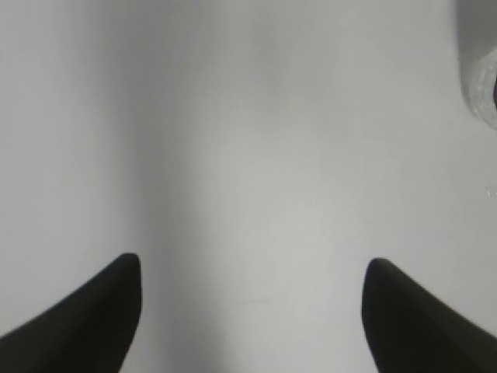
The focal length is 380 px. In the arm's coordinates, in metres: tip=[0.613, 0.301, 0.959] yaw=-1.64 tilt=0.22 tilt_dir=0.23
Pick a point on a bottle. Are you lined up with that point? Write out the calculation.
Bottle: pixel (479, 70)
Where the gripper would land: (267, 180)
Error right in the picture ≈ 0.148 m
Error up in the picture ≈ 0.080 m
Picture right, in the arm's axes = (cos(yaw), sin(yaw)) = (cos(-1.64), sin(-1.64)) = (-0.069, -0.998)
Picture up, in the arm's axes = (-sin(yaw), cos(yaw)) = (0.998, -0.069)
Move = error right × picture right + error up × picture up = 0.148 × (-0.069, -0.998) + 0.080 × (0.998, -0.069) = (0.070, -0.153) m
New position = tip + move = (0.613, 0.301) + (0.070, -0.153) = (0.683, 0.148) m
Length of the move = √(0.070² + (-0.153)²) = 0.168 m
Lined up (within 0.02 m)? 0.168 ≥ 0.02, so no
